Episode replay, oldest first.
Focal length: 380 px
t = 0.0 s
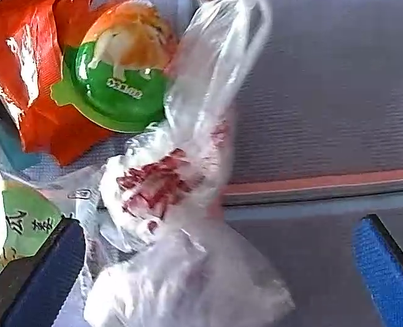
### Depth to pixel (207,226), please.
5.2 in

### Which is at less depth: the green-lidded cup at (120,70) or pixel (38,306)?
pixel (38,306)

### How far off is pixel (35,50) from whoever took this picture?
5.9 in

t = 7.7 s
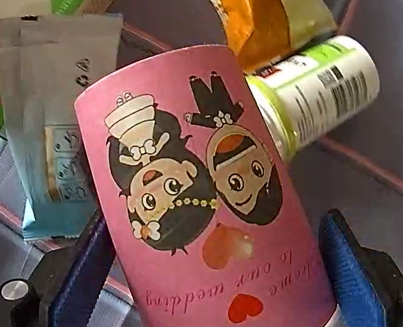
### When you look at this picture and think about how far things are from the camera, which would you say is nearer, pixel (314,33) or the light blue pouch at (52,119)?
the light blue pouch at (52,119)

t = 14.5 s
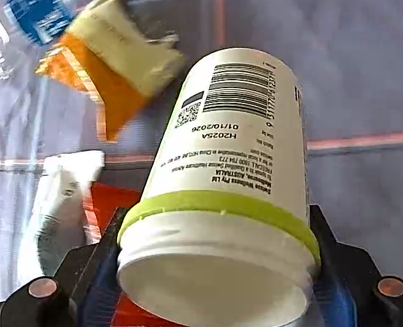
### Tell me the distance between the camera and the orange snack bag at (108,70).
10.3 in

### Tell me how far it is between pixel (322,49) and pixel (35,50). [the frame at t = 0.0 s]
5.1 in

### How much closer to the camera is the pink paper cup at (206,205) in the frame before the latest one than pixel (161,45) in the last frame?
7.1 in

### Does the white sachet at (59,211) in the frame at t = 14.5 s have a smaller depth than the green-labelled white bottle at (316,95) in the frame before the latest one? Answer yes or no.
no

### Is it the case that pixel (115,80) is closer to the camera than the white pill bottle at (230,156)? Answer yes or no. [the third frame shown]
no

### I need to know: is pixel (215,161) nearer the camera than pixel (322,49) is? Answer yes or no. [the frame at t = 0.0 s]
yes

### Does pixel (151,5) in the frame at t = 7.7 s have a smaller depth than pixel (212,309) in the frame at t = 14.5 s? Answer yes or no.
no

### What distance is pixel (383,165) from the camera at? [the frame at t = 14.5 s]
8.8 in

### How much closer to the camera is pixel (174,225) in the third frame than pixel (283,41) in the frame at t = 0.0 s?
3.1 in

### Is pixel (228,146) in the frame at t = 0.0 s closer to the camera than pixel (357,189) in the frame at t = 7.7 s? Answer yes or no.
yes

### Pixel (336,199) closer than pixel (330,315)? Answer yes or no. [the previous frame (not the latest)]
no

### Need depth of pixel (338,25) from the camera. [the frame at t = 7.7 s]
10.3 in

